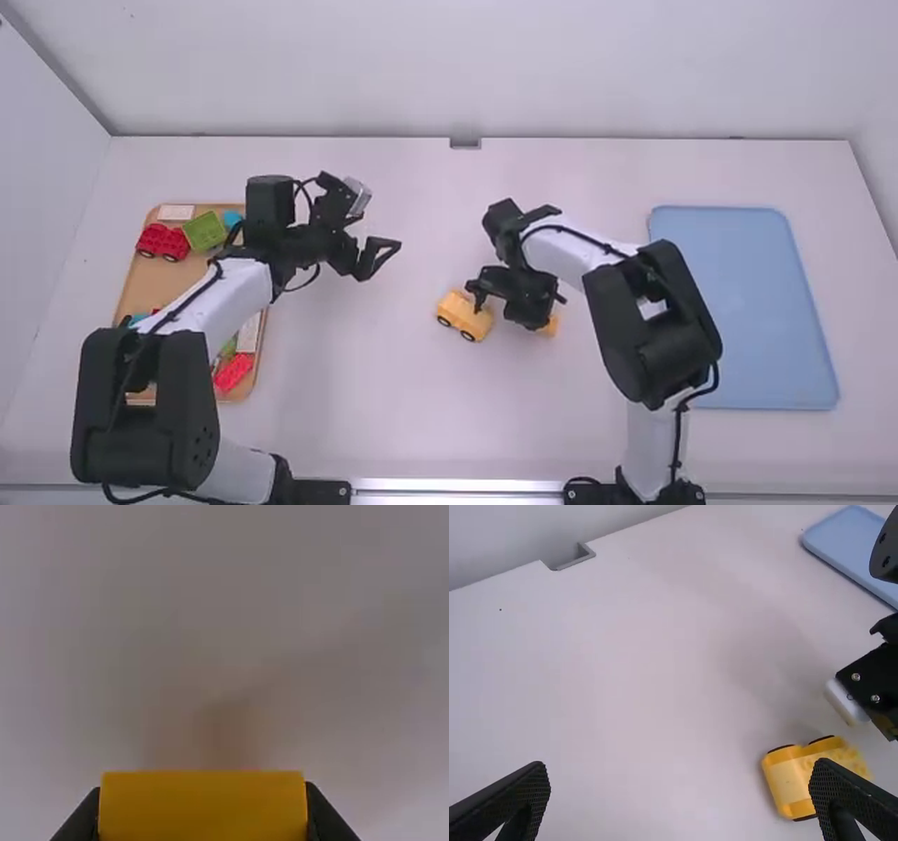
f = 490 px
The camera is separated from the yellow block near (203,840) by 0.07 meters.
